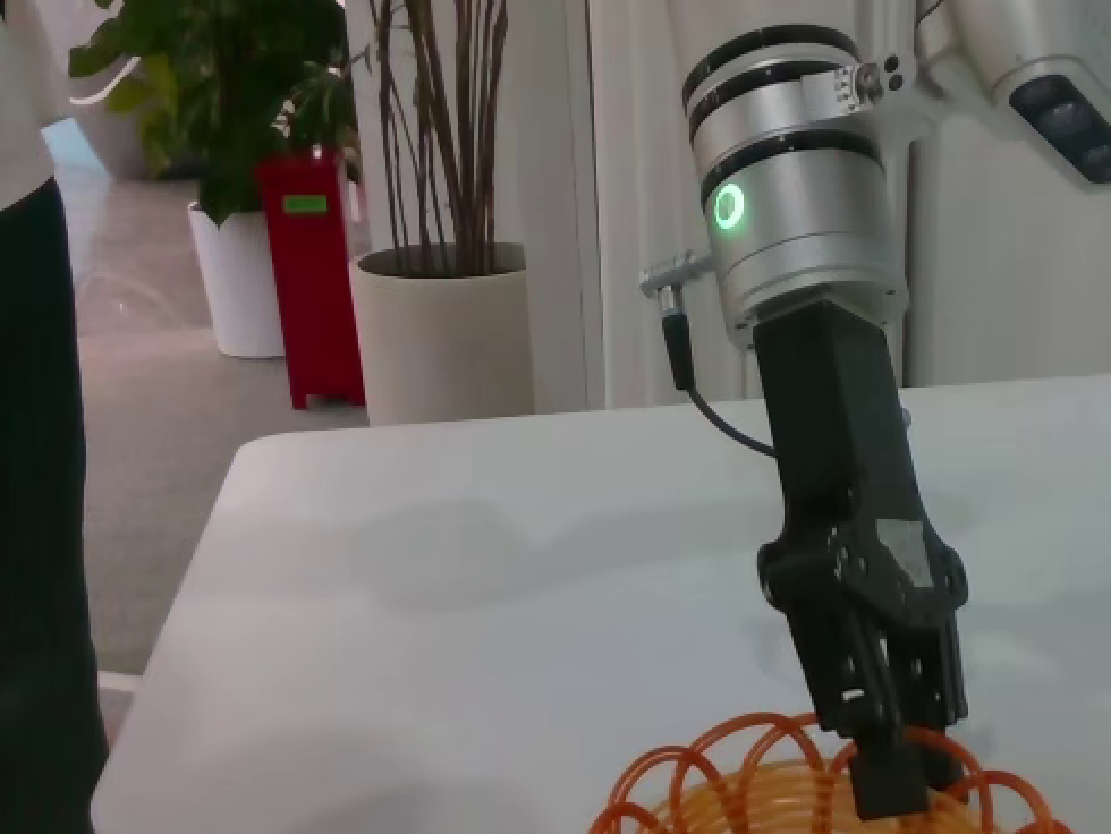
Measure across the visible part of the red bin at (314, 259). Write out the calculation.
True size ≈ 55.4 cm
Edge pixels: (298, 152), (320, 400)
Apparent size = √((320 - 298)² + (400 - 152)²) = 249 px
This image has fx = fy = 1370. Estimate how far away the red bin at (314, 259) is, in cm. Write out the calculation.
Distance = focal length × true size / apparent size = 1370 × 55.4 / 249 = 304.8 cm
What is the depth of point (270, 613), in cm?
57.9
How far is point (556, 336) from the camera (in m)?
2.072
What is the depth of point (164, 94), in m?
3.281
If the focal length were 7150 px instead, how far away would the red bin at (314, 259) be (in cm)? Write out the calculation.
Distance = focal length × true size / apparent size = 7150 × 55.4 / 249 = 1590.8 cm
